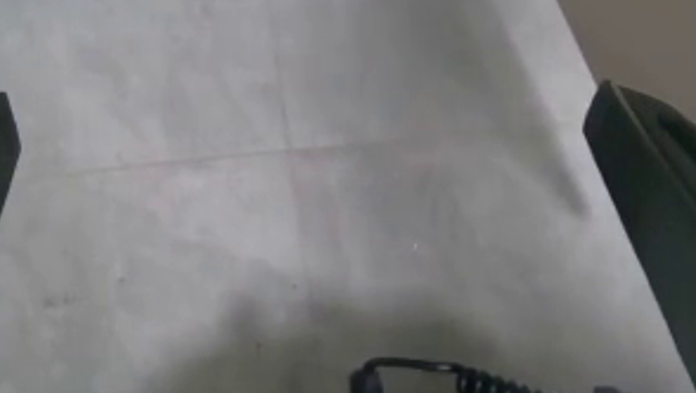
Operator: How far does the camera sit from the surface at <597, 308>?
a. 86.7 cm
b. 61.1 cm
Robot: a.
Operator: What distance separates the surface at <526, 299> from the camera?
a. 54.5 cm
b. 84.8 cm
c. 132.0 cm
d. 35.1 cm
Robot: b.
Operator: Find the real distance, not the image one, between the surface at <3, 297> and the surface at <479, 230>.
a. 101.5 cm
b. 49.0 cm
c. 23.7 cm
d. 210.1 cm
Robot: b.
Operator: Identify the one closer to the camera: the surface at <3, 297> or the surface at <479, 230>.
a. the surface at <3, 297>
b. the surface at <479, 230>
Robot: a.
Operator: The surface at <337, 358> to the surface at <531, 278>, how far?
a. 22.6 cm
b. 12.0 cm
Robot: a.
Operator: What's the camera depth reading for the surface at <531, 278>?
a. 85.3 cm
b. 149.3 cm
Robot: a.
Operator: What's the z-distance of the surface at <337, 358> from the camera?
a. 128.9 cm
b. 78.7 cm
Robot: b.
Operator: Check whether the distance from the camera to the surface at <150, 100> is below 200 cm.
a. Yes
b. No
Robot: a.
